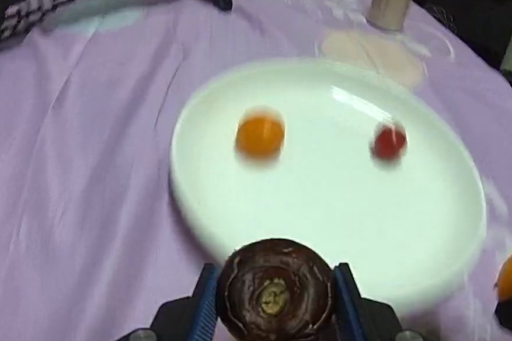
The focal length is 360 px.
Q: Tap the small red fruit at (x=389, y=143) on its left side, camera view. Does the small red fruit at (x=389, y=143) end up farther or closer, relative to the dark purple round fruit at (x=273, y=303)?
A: farther
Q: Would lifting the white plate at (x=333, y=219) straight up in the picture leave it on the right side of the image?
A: yes
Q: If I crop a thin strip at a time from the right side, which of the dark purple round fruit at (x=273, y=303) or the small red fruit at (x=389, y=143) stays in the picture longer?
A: the dark purple round fruit
